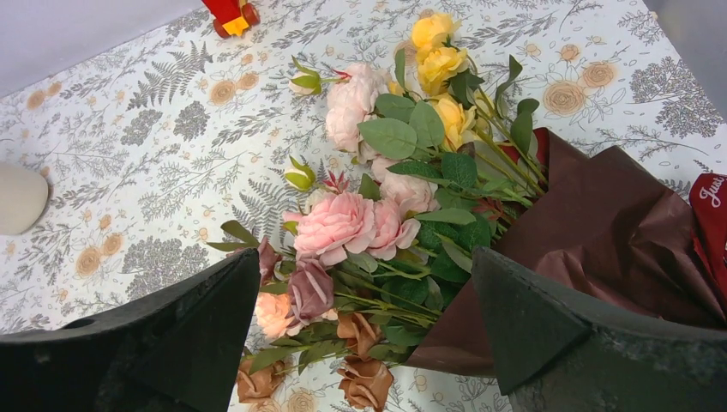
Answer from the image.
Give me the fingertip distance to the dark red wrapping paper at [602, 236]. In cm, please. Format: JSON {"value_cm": 20.1}
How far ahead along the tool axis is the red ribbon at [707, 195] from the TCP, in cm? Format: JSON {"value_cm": 9.8}
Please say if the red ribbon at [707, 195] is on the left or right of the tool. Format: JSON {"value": "right"}
